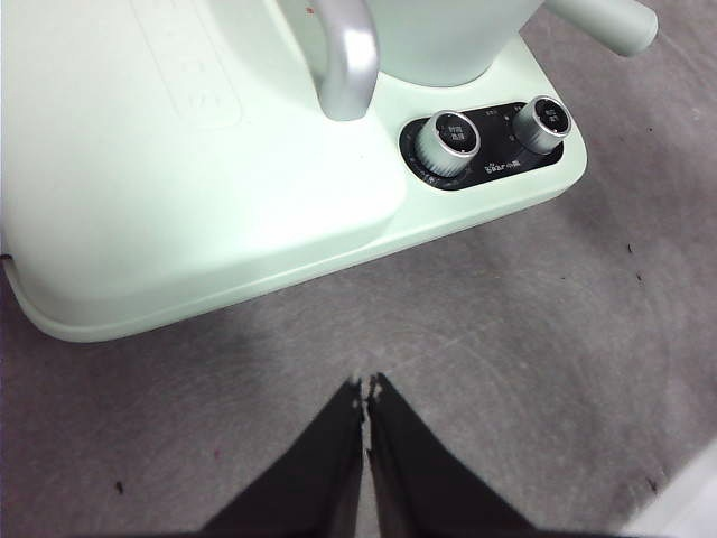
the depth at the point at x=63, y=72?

About 7.8 in.

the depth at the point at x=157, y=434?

About 9.4 in.

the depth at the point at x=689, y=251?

About 17.9 in.

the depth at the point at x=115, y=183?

About 7.4 in.

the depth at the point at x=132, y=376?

About 9.7 in.

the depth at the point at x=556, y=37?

About 20.2 in.

